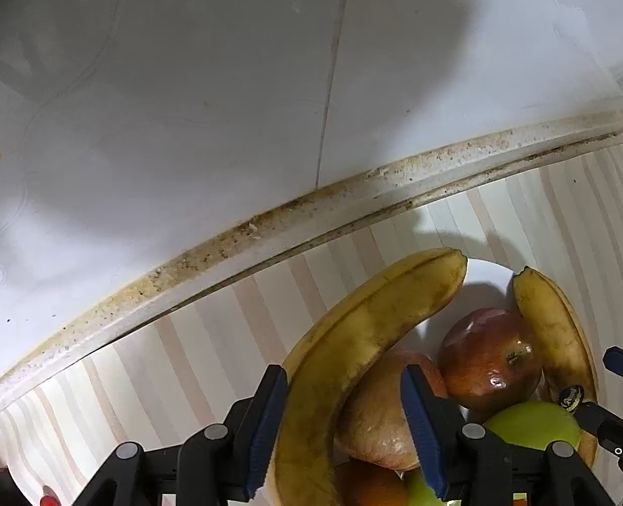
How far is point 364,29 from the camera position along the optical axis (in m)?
0.059

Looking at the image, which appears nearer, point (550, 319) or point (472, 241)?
point (550, 319)

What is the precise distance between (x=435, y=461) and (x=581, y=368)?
147mm

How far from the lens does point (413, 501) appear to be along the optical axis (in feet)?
0.377

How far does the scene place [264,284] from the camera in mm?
194

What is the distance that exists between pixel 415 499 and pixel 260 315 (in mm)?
142

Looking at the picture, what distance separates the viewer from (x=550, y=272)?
0.195m

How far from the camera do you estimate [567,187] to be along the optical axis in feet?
0.684

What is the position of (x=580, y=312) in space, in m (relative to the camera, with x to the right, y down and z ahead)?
(0.229, 0.043, 0.189)

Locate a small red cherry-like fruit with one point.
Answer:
[49,505]

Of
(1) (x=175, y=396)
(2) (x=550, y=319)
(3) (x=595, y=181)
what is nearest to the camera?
(2) (x=550, y=319)

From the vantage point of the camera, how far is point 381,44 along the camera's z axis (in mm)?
66

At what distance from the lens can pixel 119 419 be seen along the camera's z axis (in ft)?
0.580

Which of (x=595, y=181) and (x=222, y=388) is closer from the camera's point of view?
(x=222, y=388)

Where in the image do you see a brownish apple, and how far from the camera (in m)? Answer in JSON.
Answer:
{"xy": [377, 426], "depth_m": 0.120}

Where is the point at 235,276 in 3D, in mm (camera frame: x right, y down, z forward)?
(-48, 14, 192)

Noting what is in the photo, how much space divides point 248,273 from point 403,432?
0.129 meters

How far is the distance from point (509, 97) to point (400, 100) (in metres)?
0.070

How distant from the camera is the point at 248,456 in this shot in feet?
0.207
